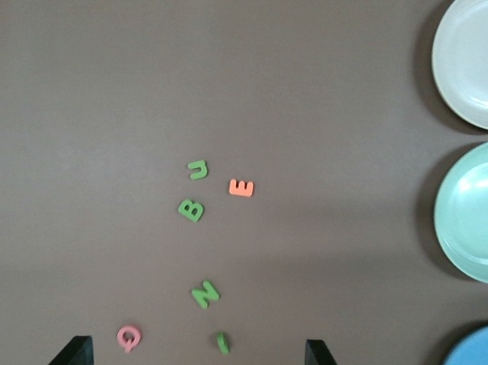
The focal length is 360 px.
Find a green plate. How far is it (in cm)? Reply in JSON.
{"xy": [476, 200], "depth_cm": 49.7}
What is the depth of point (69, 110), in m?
0.494
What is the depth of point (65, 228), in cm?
51.0
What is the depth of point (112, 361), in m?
0.529
